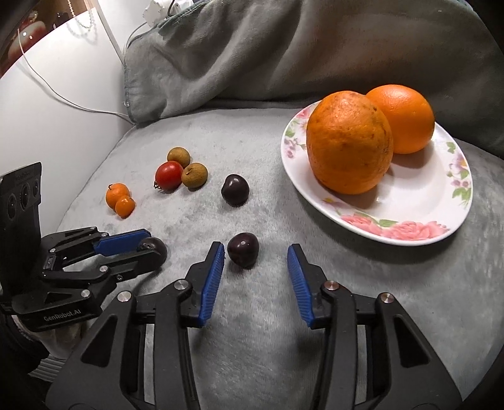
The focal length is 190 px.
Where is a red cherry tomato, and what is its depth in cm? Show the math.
Location: (168, 174)
Opposite edges: (166, 190), (171, 160)
Apparent size = sqrt((171 - 166)**2 + (190 - 160)**2) = 30 px
Physical size ~ 3.2 cm
Distance from the camera = focal length * physical size / apparent size = 190 * 3.2 / 30 = 20.3 cm
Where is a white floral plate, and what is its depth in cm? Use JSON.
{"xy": [399, 218], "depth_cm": 10.7}
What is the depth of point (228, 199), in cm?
16.3
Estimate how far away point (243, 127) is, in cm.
24.3
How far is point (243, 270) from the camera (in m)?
0.130
